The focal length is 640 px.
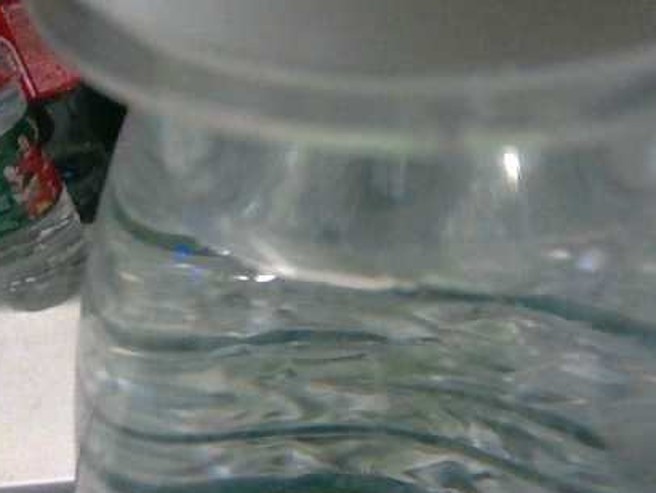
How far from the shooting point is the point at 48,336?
354 millimetres

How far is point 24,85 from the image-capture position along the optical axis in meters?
0.321

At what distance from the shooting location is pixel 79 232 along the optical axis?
0.362 m

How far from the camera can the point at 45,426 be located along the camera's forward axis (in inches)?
12.38

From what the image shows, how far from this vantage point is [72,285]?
0.366m

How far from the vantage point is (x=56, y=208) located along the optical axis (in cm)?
33.9

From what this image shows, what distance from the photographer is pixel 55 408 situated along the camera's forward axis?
321mm

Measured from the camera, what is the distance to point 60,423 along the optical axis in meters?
0.314

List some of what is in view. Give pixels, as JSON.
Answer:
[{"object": "water bottle", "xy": [413, 338]}]
